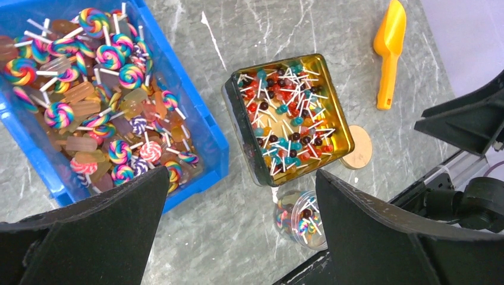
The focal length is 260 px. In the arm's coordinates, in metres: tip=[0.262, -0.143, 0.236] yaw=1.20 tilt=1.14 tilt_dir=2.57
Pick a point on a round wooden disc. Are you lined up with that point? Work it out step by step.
Round wooden disc: at (356, 160)
Going straight down, the gripper lands at: (185, 185)
Gap right in the picture ≈ 0.317 m
Gap up in the picture ≈ 0.059 m
Picture right, in the arm's axes = (cos(yaw), sin(yaw)) = (cos(1.20), sin(1.20)) = (0.362, 0.932)
Picture up, in the arm's axes = (-sin(yaw), cos(yaw)) = (-0.932, 0.362)
Move = gap right · picture right + gap up · picture up = 0.317 · (0.362, 0.932) + 0.059 · (-0.932, 0.362) = (0.060, 0.317) m
New position = tip + move = (0.262, -0.143) + (0.060, 0.317) = (0.322, 0.174) m
Distance to move = √(0.060² + 0.317²) = 0.323 m
Lined up (within 0.02 m)? 0.323 ≥ 0.02, so no
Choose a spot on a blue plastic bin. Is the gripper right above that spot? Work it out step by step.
Blue plastic bin: at (49, 162)
Going straight down, the gripper lands at: (185, 185)
Gap right in the picture ≈ -0.120 m
Gap up in the picture ≈ 0.011 m
Picture right, in the arm's axes = (cos(yaw), sin(yaw)) = (cos(1.20), sin(1.20)) = (0.362, 0.932)
Picture up, in the arm's axes = (-sin(yaw), cos(yaw)) = (-0.932, 0.362)
Move = gap right · picture right + gap up · picture up = -0.120 · (0.362, 0.932) + 0.011 · (-0.932, 0.362) = (-0.054, -0.108) m
New position = tip + move = (0.262, -0.143) + (-0.054, -0.108) = (0.208, -0.251) m
Distance to move = √((-0.054)² + (-0.108)²) = 0.121 m
Lined up (within 0.02 m)? 0.121 ≥ 0.02, so no
